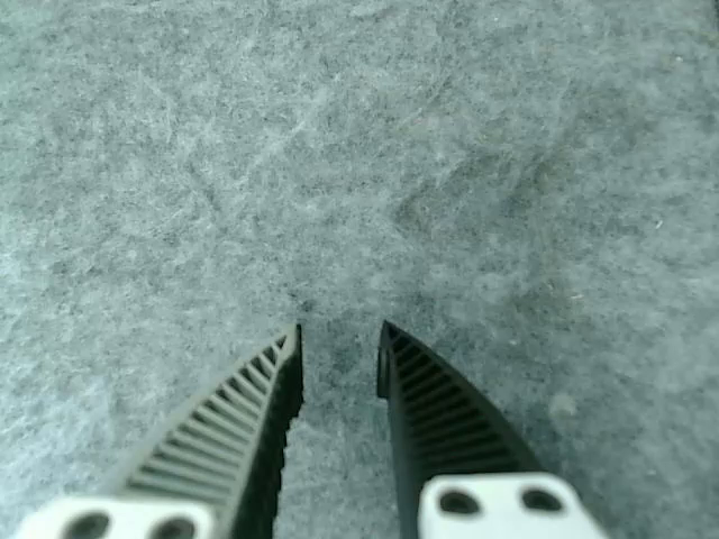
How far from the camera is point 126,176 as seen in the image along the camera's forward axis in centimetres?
16.3

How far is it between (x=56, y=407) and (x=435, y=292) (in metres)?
0.116

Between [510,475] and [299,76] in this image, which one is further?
[299,76]

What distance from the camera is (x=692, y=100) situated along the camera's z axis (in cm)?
15.7

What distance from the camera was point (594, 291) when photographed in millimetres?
144

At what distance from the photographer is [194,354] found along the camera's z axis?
15.0cm

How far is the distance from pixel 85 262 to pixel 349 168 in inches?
3.42

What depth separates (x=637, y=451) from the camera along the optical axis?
0.443ft

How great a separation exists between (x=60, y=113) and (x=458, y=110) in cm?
13.2

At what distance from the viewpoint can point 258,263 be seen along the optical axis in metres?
0.153

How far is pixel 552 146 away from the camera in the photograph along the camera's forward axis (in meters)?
0.154

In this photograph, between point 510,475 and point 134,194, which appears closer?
point 510,475

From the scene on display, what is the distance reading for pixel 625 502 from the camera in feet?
0.436

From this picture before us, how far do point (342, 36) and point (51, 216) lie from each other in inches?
4.31

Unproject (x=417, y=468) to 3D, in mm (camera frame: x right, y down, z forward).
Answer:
(10, 35, 90)

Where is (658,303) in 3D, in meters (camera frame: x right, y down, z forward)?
(0.084, 0.009, 0.142)

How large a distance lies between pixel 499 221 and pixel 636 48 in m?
0.074

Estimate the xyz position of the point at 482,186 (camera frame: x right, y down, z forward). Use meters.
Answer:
(0.037, -0.026, 0.153)

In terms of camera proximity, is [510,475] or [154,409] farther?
[154,409]

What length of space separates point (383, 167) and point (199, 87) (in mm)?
68

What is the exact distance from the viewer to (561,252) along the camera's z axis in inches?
5.79
